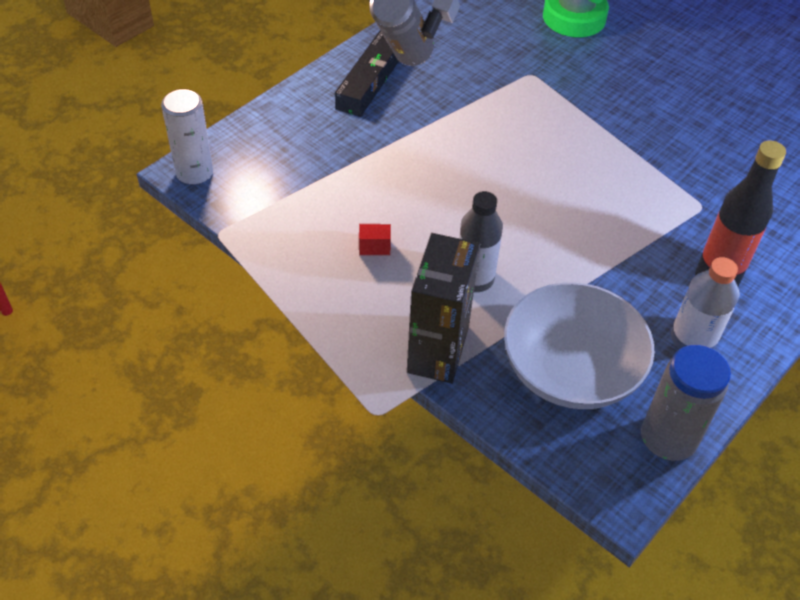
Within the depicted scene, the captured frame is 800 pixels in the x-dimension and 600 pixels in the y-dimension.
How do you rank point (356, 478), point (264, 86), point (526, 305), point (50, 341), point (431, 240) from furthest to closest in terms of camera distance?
point (264, 86) > point (50, 341) > point (356, 478) > point (526, 305) > point (431, 240)

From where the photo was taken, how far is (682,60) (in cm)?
161.2

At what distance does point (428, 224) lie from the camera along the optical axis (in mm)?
1370

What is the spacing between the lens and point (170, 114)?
1.304m

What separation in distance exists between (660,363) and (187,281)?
1.483m

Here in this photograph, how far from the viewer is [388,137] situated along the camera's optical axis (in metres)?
1.479

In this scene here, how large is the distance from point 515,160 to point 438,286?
1.409ft

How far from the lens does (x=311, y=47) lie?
3.029 meters

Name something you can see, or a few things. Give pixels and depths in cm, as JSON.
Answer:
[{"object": "box", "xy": [441, 307], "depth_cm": 109.5}]

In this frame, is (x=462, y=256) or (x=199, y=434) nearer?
(x=462, y=256)

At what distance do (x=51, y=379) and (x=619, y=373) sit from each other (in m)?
1.493

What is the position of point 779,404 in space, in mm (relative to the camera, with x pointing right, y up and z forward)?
(870, -240, 2261)

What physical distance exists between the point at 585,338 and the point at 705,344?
0.146 metres

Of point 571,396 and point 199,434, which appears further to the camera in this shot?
point 199,434

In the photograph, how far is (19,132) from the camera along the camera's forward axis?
275.9cm

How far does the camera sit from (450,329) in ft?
3.680

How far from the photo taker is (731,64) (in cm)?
160.9

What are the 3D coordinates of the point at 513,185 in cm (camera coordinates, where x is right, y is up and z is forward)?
(16.4, 16.5, 142.2)
